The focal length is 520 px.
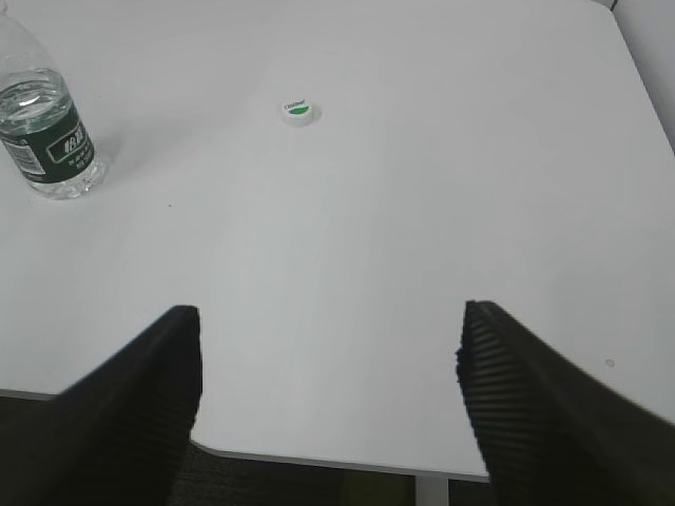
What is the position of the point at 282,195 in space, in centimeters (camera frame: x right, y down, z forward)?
(-5.1, -3.3, 45.3)

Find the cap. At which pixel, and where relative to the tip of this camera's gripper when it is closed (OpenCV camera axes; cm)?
(297, 111), offset (-4.0, -14.4, 38.1)

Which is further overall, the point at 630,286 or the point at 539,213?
the point at 539,213

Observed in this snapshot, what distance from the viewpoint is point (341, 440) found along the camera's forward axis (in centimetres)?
33.4

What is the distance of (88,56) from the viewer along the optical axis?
55.4 centimetres

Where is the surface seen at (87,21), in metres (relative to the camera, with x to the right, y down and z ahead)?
(-0.287, -0.240, 0.591)

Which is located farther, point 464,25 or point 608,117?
point 464,25

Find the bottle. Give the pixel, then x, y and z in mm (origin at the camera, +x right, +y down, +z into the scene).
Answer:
[45, 125], at (-214, -78, 380)

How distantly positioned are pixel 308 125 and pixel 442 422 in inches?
11.78

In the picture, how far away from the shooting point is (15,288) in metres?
0.385

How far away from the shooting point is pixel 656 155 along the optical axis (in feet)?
1.667

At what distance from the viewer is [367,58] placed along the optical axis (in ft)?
1.895

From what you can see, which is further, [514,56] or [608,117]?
[514,56]

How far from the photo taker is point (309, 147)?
491 mm

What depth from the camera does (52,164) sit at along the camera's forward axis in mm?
400

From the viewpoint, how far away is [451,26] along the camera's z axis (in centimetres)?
62.4

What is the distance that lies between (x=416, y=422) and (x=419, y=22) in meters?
0.474

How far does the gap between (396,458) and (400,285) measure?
12.7 cm

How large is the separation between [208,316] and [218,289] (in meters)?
0.024
